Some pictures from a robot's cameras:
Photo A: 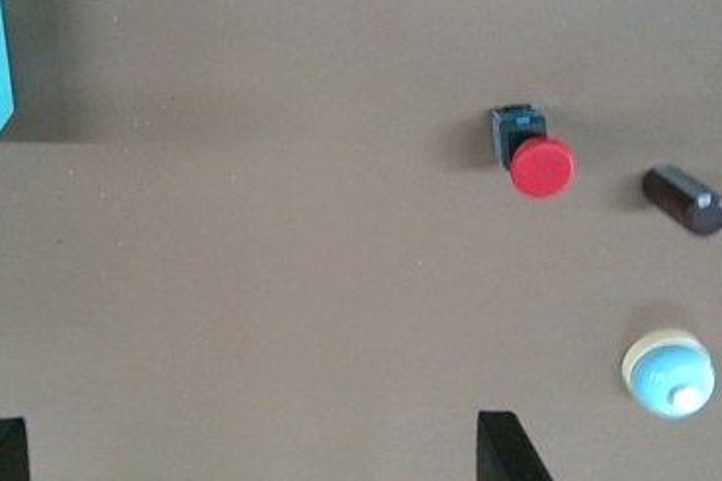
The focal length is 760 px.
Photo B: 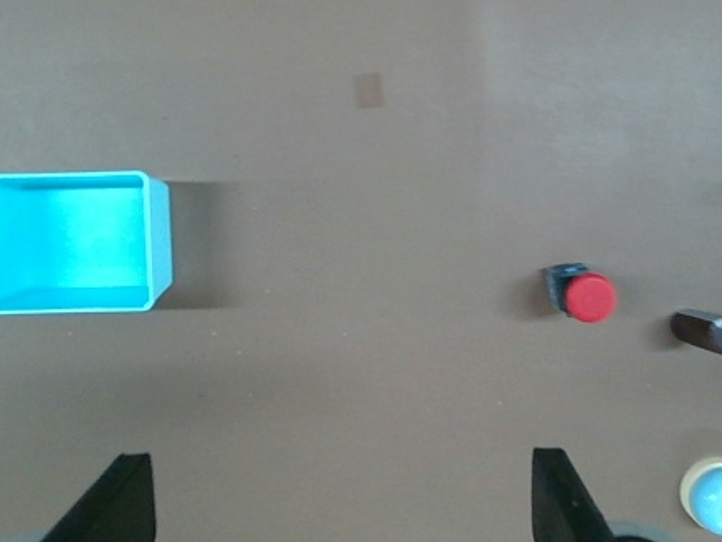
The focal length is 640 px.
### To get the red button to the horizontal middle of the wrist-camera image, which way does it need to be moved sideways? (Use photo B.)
Left

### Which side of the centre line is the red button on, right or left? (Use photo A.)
Right

